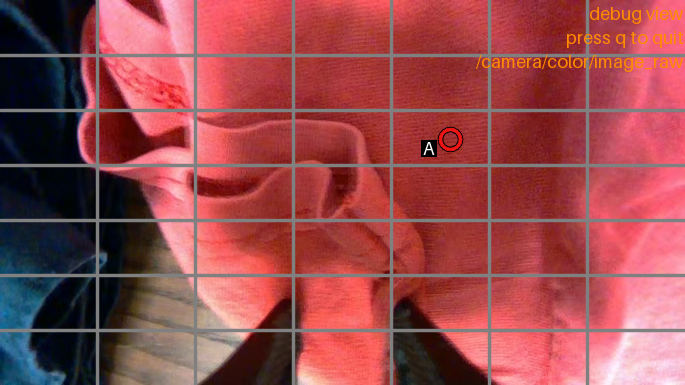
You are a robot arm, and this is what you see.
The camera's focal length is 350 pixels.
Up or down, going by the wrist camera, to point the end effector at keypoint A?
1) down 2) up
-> 2)
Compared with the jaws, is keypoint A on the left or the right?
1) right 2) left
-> 1)
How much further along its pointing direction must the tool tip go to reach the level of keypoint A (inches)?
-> 0.3 inches
